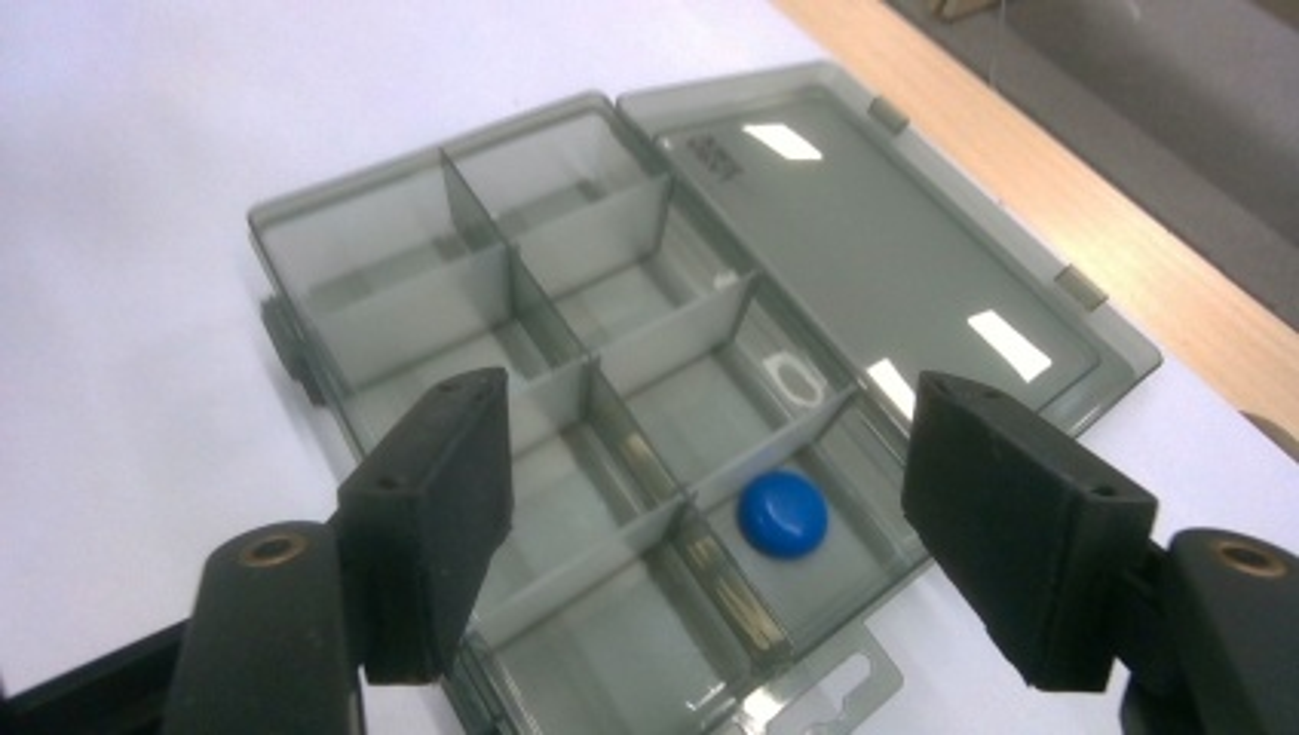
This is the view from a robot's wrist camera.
- Not the length, the width: how wide is the blue bead at <782, 512>? [millimeters]
= 27
